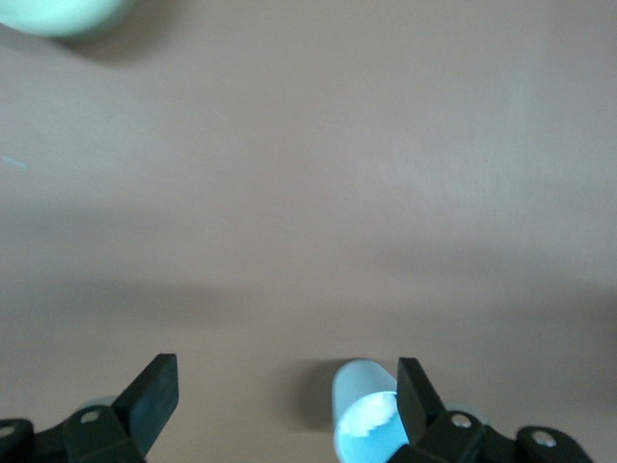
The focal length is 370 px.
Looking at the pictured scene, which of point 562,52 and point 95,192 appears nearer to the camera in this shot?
point 95,192

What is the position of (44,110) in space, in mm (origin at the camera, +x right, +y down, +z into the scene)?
(-232, -109, 321)

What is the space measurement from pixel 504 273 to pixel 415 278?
94mm

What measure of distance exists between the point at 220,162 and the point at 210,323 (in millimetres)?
152

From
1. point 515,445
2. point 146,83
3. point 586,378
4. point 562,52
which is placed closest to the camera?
point 515,445

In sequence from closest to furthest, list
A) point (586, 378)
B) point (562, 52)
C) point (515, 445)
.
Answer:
point (515, 445)
point (562, 52)
point (586, 378)

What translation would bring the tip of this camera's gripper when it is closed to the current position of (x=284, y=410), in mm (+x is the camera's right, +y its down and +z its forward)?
(-16, 113, 209)

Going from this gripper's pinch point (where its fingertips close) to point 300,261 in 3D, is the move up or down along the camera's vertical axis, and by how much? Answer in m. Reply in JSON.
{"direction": "up", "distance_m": 0.037}

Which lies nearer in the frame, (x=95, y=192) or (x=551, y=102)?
(x=95, y=192)

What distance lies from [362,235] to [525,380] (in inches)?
9.34

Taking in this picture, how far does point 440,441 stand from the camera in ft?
0.321

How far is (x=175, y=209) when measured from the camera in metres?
0.341

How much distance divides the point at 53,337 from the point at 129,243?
114mm

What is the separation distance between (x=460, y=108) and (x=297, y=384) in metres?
0.311

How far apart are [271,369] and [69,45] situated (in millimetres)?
342

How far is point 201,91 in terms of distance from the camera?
0.331 metres

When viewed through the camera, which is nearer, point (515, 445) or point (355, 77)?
point (515, 445)

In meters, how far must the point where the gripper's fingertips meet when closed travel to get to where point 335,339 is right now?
0.211

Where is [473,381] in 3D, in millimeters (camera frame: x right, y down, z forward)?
(169, 152, 387)

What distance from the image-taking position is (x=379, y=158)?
0.352 metres

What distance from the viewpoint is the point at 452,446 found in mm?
96

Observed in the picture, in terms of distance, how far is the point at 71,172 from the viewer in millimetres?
329

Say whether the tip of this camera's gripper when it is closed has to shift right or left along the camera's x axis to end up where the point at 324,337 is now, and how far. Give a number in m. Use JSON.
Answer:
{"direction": "right", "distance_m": 0.023}

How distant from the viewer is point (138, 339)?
13.86 inches

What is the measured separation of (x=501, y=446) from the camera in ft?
0.335

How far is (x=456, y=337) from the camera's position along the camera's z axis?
38.0cm

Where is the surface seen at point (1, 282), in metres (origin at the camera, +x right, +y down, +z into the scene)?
(-0.281, 0.042, 0.335)
